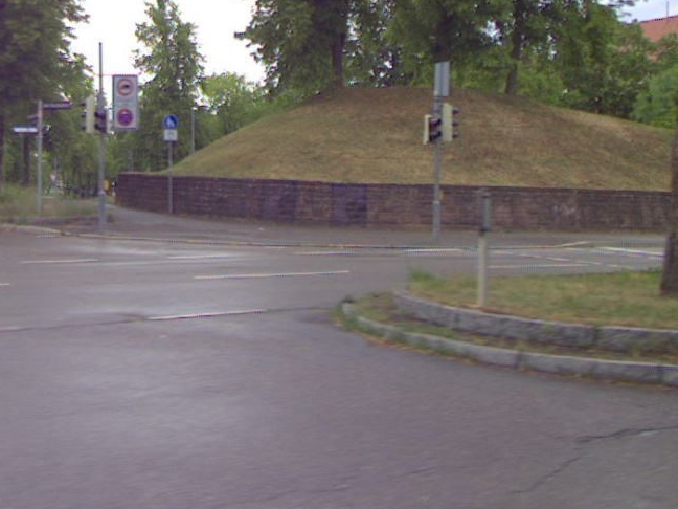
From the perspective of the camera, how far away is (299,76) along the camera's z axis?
38.5 metres

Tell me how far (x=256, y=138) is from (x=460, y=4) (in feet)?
28.4

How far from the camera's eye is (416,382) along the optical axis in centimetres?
762

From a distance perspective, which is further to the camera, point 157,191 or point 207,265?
point 157,191

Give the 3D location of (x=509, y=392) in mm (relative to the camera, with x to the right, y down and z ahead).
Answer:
(1101, 894, 7612)

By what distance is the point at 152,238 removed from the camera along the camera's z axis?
70.0ft

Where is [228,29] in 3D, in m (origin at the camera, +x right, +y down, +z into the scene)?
(-4.21, -8.30, 39.46)

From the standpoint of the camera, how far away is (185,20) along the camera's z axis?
77227 millimetres

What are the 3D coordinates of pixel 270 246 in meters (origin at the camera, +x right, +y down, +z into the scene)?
(-1.37, -0.15, 20.70)

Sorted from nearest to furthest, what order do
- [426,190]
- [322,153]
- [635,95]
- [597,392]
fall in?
[597,392], [426,190], [322,153], [635,95]

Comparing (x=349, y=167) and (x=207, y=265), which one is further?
(x=349, y=167)

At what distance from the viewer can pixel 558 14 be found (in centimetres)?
4090

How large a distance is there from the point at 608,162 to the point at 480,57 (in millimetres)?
5279

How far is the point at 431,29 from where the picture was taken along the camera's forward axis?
39.5 metres

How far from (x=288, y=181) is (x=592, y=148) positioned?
545 inches

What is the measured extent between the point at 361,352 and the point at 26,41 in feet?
65.2

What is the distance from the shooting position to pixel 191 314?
1025 cm

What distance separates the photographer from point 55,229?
2317 cm

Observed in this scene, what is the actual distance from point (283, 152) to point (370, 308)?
853 inches

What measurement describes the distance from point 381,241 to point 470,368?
584 inches

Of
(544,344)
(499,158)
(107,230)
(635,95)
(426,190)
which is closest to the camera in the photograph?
(544,344)

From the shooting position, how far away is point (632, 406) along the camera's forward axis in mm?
7514

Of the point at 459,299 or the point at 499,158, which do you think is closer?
the point at 459,299
